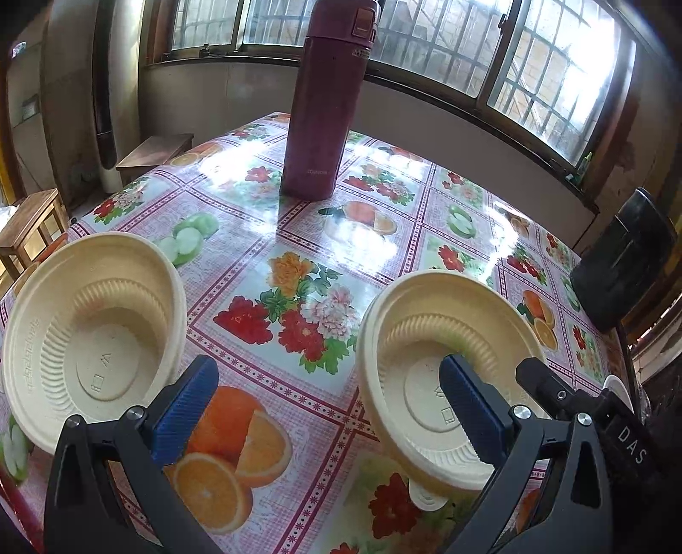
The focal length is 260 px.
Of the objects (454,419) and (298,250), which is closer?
(454,419)

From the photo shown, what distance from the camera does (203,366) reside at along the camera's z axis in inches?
3.77

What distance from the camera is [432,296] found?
174 millimetres

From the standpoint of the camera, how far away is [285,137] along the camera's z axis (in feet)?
1.271

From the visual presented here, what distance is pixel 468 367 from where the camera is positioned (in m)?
0.093

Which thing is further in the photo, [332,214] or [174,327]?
[332,214]

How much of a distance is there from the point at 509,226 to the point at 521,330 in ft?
1.023

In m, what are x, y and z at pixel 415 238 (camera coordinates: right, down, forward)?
(0.096, -0.045, 0.276)

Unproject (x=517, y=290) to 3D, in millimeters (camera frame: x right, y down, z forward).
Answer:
(231, 14, 261)

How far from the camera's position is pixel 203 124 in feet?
3.934

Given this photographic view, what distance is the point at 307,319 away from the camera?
181 mm

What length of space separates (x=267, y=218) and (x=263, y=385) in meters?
0.159

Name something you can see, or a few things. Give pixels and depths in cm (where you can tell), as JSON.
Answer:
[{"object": "tall maroon flask", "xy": [324, 106], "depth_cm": 20.7}, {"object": "black container", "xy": [622, 264]}, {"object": "small white lid", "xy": [426, 496]}]

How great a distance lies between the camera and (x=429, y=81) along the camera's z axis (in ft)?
2.802

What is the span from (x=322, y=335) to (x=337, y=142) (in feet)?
0.617

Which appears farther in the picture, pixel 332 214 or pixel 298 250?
pixel 332 214

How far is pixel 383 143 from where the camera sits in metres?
0.449

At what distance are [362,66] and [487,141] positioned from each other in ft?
3.141
